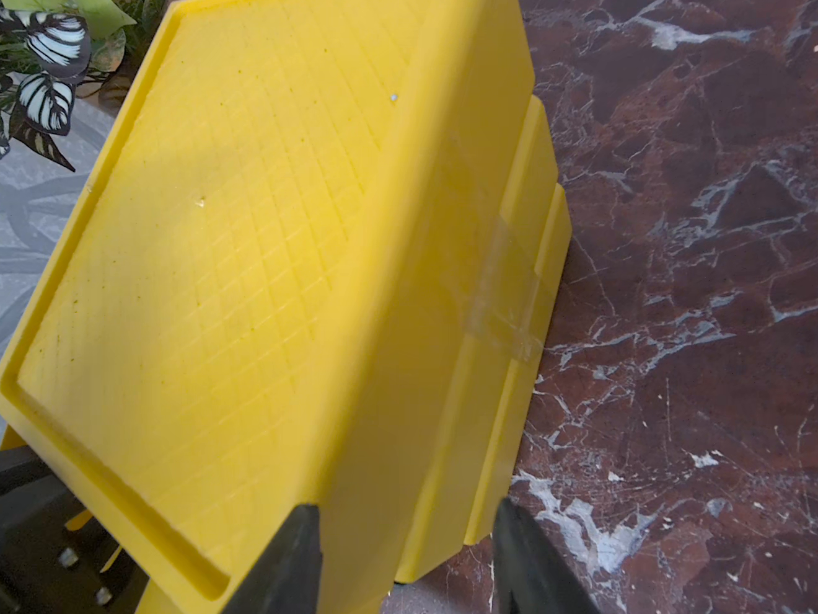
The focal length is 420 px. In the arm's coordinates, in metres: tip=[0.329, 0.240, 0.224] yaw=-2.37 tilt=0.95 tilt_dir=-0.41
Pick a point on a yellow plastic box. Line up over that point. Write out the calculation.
Yellow plastic box: at (280, 333)
Going straight down, the gripper lands at: (563, 487)
Offset right in the picture ≈ -0.039 m
Offset up in the picture ≈ 0.045 m
Picture right, in the arm's axes = (cos(yaw), sin(yaw)) = (cos(-2.37), sin(-2.37)) = (-0.717, -0.697)
Picture up, in the arm's axes = (-sin(yaw), cos(yaw)) = (0.697, -0.717)
Move = offset right × picture right + offset up × picture up = -0.039 × (-0.717, -0.697) + 0.045 × (0.697, -0.717) = (0.059, -0.005) m
Goal = tip + move = (0.329, 0.240) + (0.059, -0.005) = (0.388, 0.235) m
Length of the move = √(0.059² + (-0.005)²) = 0.059 m
Lined up already (within 0.02 m)? 0.059 ≥ 0.02, so no
